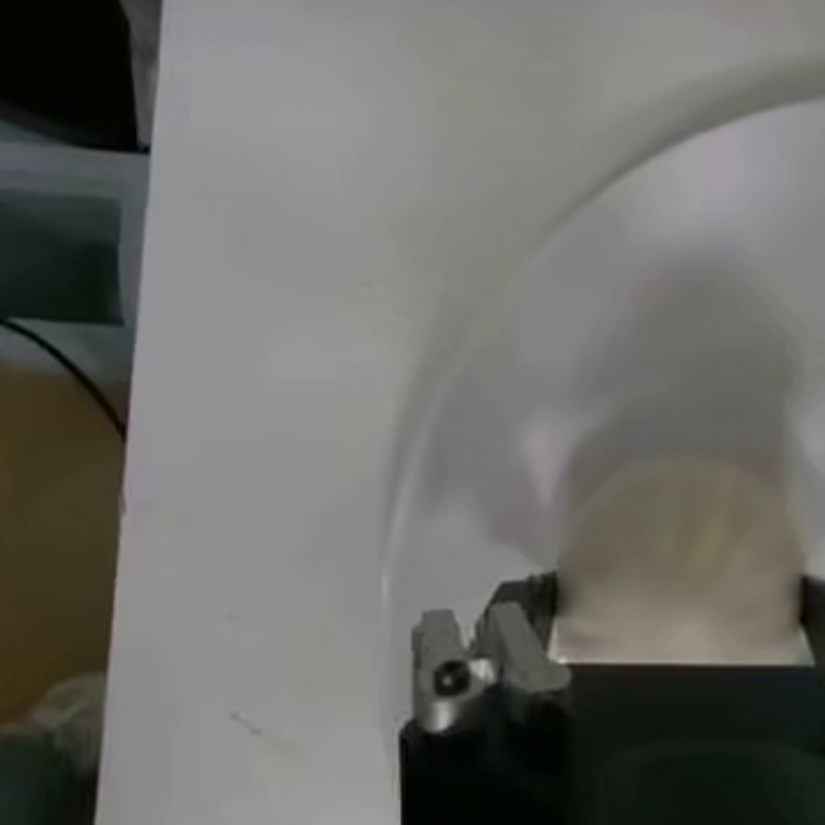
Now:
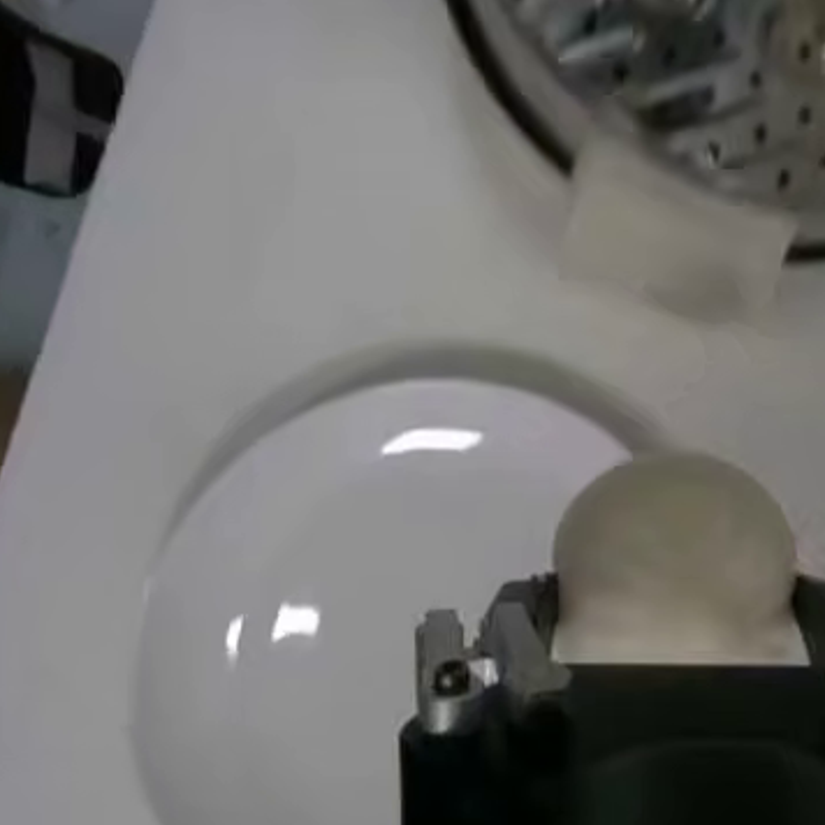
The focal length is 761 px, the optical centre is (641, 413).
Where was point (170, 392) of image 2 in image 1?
[356, 240]
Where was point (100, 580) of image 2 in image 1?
[312, 564]
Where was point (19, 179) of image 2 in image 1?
[133, 142]
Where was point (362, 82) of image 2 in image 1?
out of view
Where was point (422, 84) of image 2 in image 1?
out of view
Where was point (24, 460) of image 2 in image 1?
[162, 387]
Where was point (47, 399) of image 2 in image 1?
[175, 284]
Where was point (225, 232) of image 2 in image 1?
out of view
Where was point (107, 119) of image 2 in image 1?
hidden
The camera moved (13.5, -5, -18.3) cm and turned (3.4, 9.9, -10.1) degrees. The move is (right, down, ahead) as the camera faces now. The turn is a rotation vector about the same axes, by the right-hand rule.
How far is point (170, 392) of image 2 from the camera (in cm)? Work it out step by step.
Same point in image 1: (356, 240)
Lens distortion: small
Without the rotation = (356, 240) rotated by (-3.4, -9.9, 10.1) degrees = (235, 213)
Shift in y = 213 - 392 = -179 px
Pixels from centre = 213 - 413 = -200 px
Depth = (focal length * move down - pixels from centre * move ahead) / shift = (761 * (-5) - (-200) * (-18.3)) / (-179) = (-3805 - 3660) / (-179) = -7465 / (-179) = 41.7 cm
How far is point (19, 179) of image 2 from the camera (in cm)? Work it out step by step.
Same point in image 1: (133, 142)
Lens distortion: small
Without the rotation = (133, 142) rotated by (-3.4, -9.9, 10.1) degrees = (-5, 52)
Shift in y = 52 - 179 = -127 px
Pixels from centre = 52 - 413 = -361 px
Depth = (focal length * move down - pixels from centre * move ahead) / shift = (761 * (-5) - (-361) * (-18.3)) / (-127) = (-3805 - 6606.3) / (-127) = -10411.3 / (-127) = 82.0 cm
